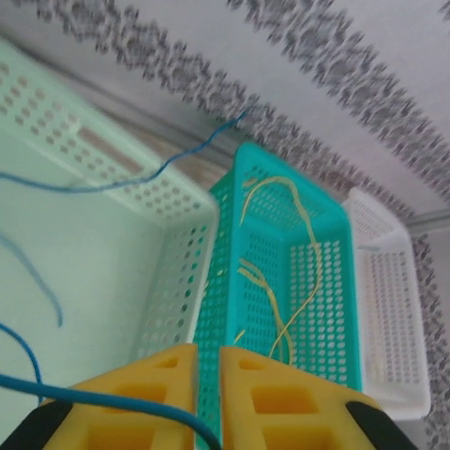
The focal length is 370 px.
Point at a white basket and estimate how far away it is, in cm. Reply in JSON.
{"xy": [391, 310], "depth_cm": 72.3}
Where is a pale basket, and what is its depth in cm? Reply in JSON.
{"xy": [24, 102], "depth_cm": 30.3}
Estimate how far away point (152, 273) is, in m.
0.413
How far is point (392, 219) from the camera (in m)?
0.711
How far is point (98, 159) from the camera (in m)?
0.352
